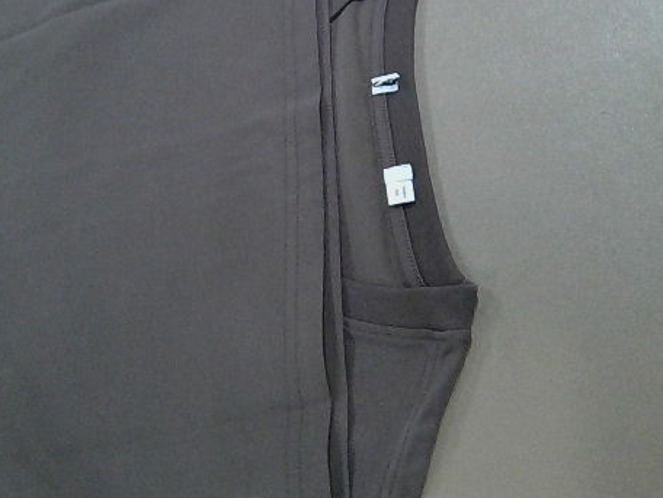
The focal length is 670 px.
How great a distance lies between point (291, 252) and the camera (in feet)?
1.044

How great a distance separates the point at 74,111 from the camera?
0.403 metres

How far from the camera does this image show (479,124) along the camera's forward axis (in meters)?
0.302

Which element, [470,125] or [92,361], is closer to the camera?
[470,125]

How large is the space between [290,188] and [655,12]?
18.1 centimetres

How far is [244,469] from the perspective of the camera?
0.296 metres

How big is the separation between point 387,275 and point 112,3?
0.854ft

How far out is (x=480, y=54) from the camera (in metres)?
0.311

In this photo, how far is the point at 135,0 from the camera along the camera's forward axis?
0.410 meters

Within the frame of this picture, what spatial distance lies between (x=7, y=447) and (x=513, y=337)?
0.258 meters

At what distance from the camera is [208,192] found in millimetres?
347

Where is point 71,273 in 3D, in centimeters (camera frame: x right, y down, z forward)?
(-14.0, 1.3, 36.7)

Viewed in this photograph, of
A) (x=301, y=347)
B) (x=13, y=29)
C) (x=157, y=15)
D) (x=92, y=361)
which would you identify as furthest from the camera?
(x=13, y=29)

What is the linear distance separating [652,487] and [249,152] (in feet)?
0.759

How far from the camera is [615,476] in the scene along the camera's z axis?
24.3 centimetres

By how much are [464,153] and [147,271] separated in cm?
17.0

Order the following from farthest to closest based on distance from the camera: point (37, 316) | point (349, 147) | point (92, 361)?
1. point (37, 316)
2. point (92, 361)
3. point (349, 147)

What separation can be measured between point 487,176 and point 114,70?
0.778 feet

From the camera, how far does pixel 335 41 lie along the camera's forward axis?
1.132 feet

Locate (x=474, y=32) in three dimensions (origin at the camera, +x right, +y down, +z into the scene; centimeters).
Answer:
(6.8, -10.3, 31.6)

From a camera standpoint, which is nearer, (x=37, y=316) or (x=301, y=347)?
(x=301, y=347)

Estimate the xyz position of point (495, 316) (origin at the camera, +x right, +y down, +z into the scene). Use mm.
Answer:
(67, 28, 276)

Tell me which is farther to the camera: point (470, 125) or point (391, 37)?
point (391, 37)
